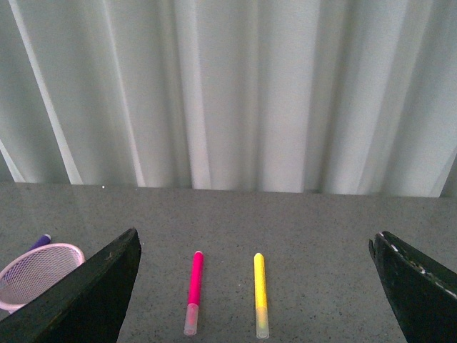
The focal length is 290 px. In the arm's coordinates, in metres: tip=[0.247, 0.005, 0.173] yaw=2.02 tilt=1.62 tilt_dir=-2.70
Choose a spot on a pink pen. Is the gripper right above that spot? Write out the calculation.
Pink pen: at (197, 267)
Spot straight below the gripper: below the picture
Gap right in the picture ≈ -0.064 m
Gap up in the picture ≈ 0.248 m
Picture right, in the arm's axes = (cos(yaw), sin(yaw)) = (cos(2.02), sin(2.02)) = (-0.434, 0.901)
Picture up, in the arm's axes = (-sin(yaw), cos(yaw)) = (-0.901, -0.434)
Move = gap right × picture right + gap up × picture up = -0.064 × (-0.434, 0.901) + 0.248 × (-0.901, -0.434) = (-0.196, -0.165) m
Goal = tip + move = (0.247, 0.005) + (-0.196, -0.165) = (0.051, -0.160) m
Distance to move = √((-0.196)² + (-0.165)²) = 0.256 m
Lined up (within 0.02 m)? 0.256 ≥ 0.02, so no
